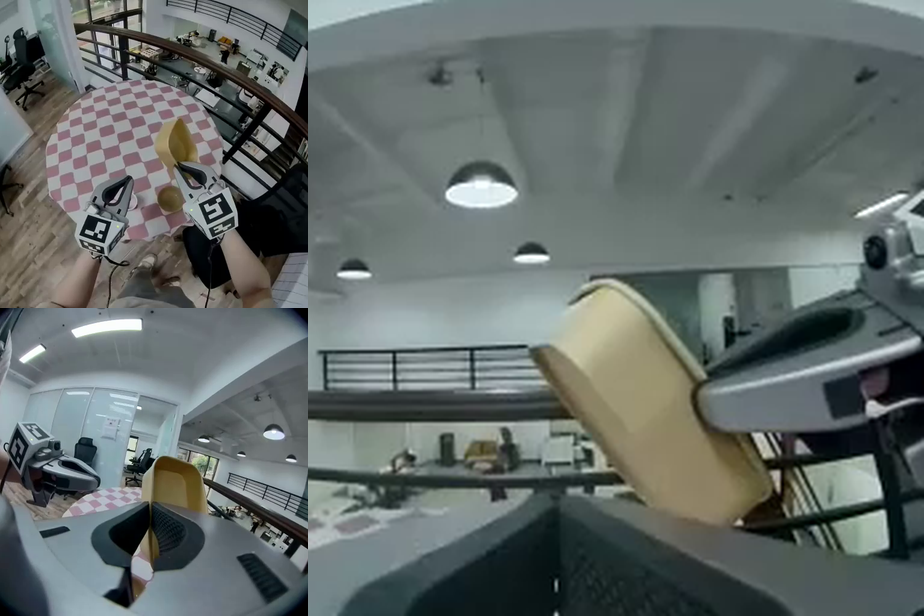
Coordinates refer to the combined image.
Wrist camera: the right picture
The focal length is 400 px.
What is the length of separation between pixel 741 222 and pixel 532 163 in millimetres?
3733

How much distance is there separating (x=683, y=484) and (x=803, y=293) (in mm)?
7495

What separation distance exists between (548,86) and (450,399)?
354.7 centimetres

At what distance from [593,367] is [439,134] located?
4605 millimetres

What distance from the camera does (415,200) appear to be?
5.200 m

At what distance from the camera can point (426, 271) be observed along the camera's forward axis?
19.639 ft

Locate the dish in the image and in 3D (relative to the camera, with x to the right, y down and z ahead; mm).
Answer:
(644, 393), at (14, 42, 196)

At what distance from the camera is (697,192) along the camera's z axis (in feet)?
21.990

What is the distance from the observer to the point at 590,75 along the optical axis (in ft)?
11.488

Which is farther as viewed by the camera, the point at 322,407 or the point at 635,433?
the point at 322,407

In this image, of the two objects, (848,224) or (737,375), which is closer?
(737,375)

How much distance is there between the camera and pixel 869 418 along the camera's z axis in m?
0.163

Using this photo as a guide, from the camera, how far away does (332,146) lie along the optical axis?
3500 mm

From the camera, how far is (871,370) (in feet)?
0.528

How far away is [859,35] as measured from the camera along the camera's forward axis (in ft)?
4.112

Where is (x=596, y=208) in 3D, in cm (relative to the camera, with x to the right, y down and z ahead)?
(-30.7, -164.1, 650.6)

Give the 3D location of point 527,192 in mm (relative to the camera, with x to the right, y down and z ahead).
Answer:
(-1380, -1843, 6109)

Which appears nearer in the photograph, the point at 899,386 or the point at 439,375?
the point at 899,386
